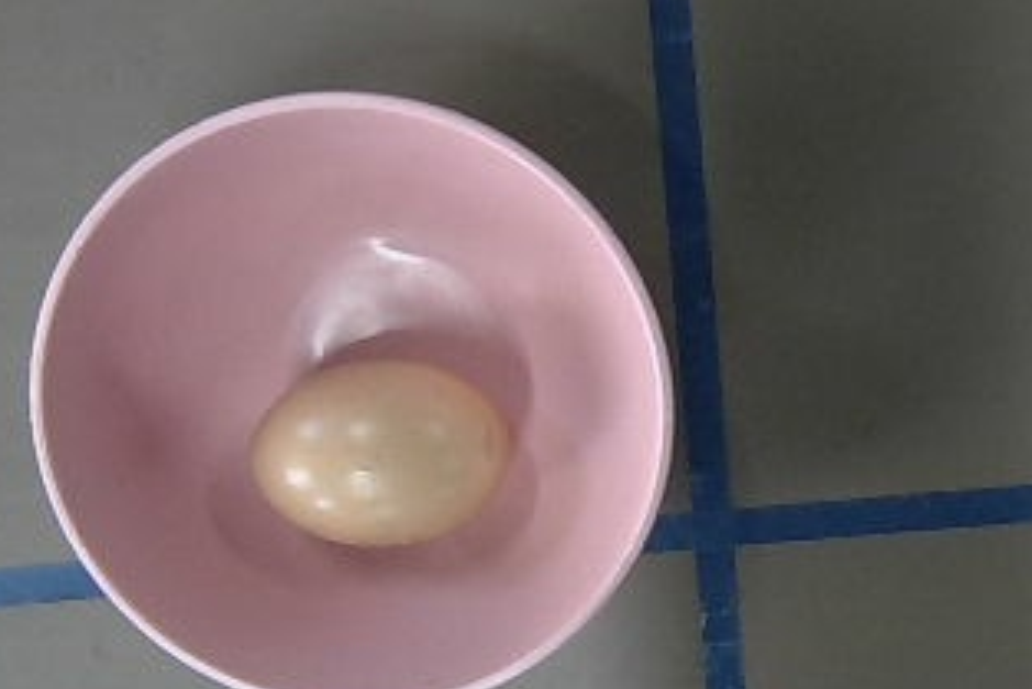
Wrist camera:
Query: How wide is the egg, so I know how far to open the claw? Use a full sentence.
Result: The span of the egg from edge to edge is 5.9 cm.
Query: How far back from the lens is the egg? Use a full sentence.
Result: The egg is at a depth of 34.3 cm.
